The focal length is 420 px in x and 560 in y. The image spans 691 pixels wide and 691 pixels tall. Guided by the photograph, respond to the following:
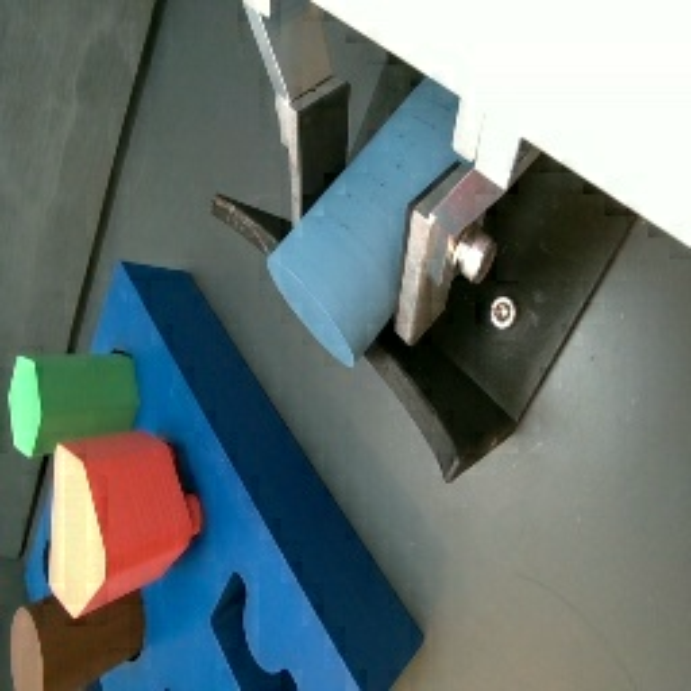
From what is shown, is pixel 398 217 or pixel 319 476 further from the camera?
pixel 319 476

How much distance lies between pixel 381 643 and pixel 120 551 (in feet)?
0.371

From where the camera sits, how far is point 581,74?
60 millimetres

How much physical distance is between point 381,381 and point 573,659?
0.115 m

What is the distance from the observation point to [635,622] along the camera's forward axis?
15.0 centimetres

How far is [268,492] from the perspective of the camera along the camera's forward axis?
0.655ft

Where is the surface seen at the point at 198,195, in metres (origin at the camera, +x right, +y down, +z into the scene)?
(-0.096, -0.079, 0.290)

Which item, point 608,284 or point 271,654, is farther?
point 271,654

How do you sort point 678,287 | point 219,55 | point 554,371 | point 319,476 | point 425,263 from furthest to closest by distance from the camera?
point 219,55 → point 319,476 → point 554,371 → point 678,287 → point 425,263

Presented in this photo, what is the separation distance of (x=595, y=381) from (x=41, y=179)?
15.60 inches

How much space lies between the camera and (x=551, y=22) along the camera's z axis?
0.201ft

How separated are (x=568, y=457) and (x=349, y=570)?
10.2cm

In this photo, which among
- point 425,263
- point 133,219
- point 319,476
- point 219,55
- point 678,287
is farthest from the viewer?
point 133,219

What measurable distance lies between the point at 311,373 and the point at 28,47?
0.284 metres

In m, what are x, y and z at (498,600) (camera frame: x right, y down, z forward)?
(0.068, 0.080, 0.177)

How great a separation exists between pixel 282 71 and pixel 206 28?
20.1 cm

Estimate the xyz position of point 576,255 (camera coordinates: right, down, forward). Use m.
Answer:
(0.089, -0.026, 0.155)

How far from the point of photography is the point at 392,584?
206 mm

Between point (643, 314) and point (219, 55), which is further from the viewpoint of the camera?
point (219, 55)

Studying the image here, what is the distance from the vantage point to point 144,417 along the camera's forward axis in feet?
0.788

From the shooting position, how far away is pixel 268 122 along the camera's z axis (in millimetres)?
254

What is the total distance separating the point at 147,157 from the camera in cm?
32.6

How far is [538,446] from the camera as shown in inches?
6.65
